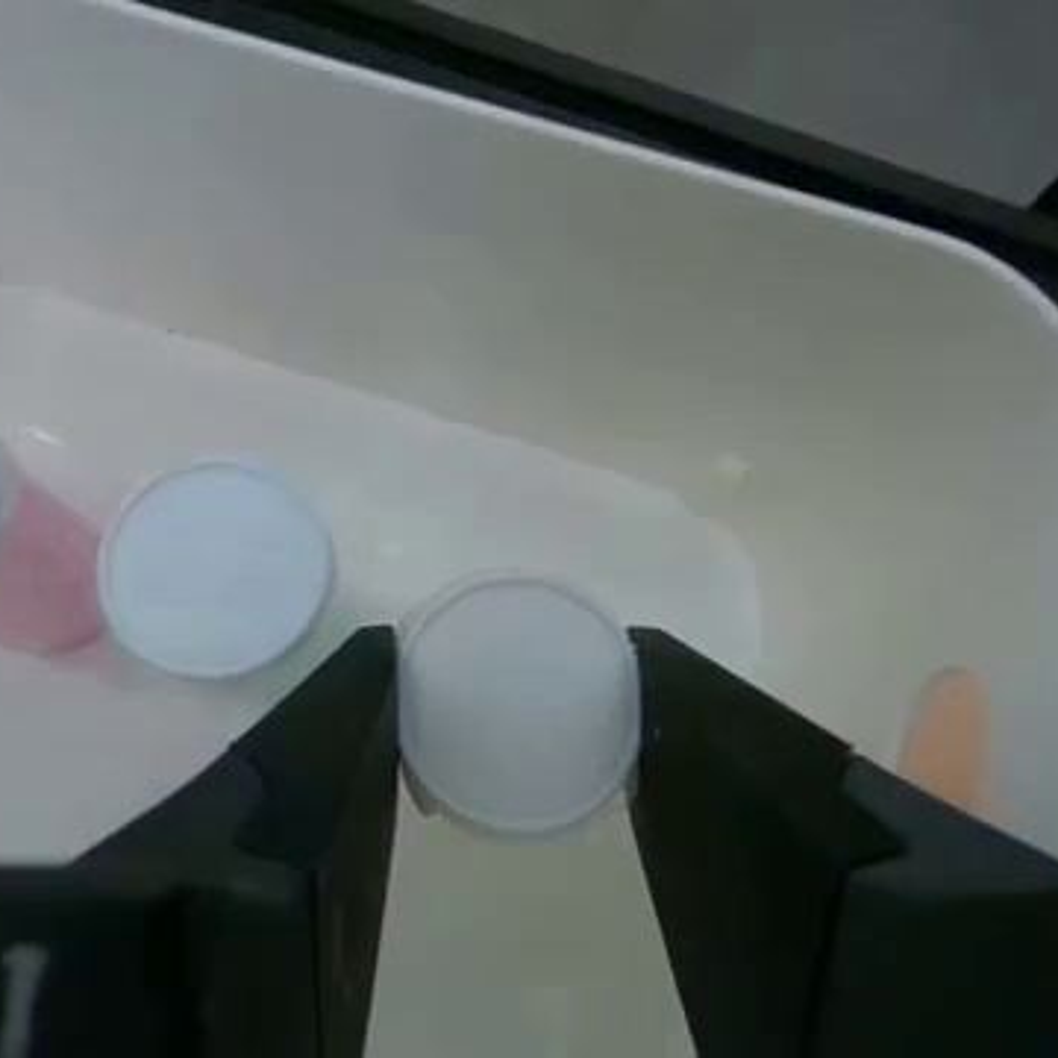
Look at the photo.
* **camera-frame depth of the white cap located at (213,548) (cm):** 11.2
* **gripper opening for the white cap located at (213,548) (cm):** 2.7
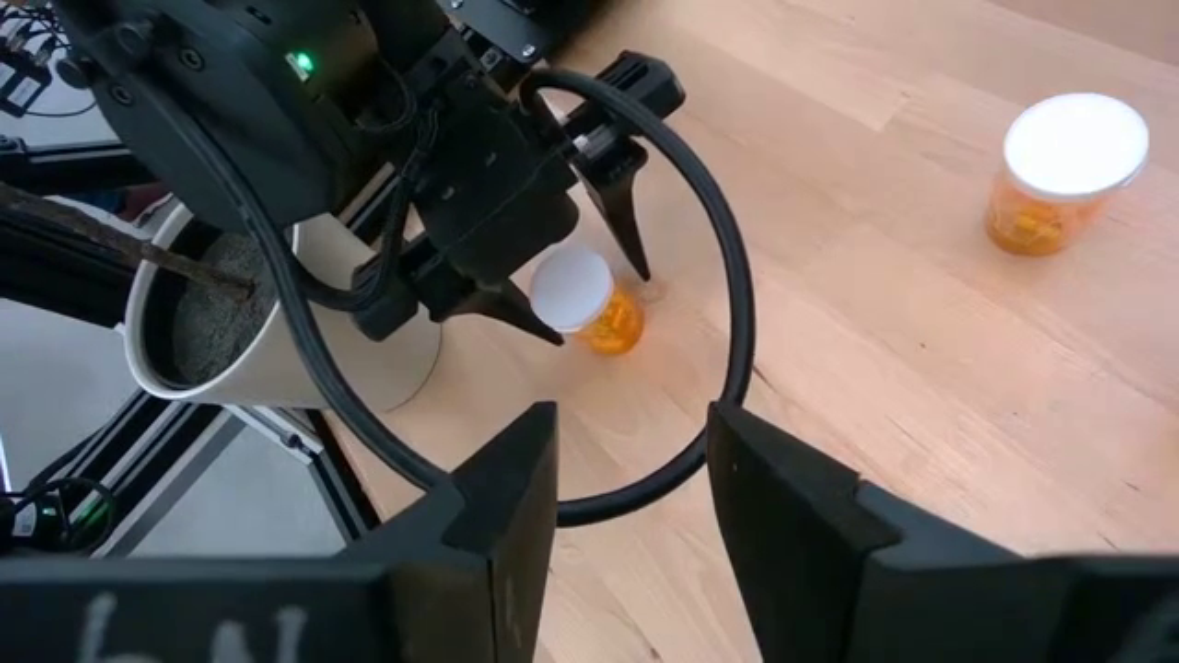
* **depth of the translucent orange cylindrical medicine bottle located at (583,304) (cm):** 29.6
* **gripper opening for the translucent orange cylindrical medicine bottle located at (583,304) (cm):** 3.8
